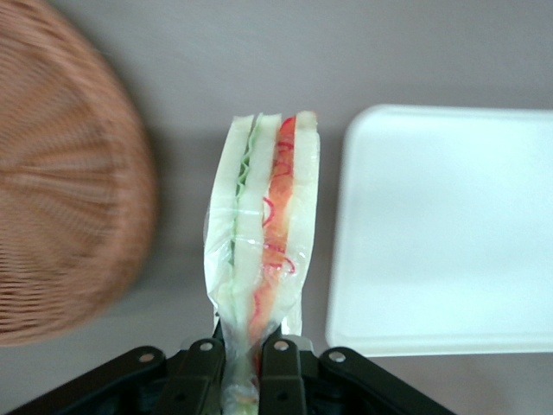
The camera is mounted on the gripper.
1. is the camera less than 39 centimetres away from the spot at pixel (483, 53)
yes
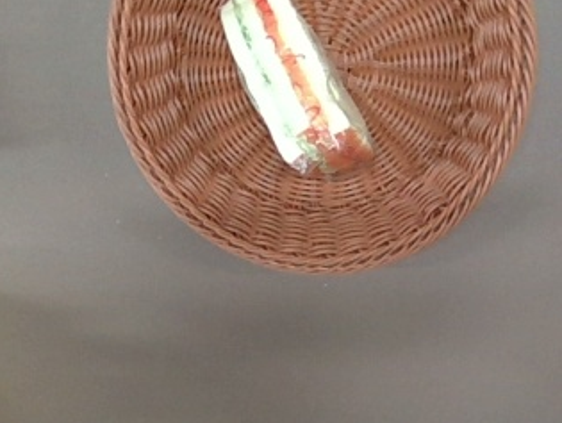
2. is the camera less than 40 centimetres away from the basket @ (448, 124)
no
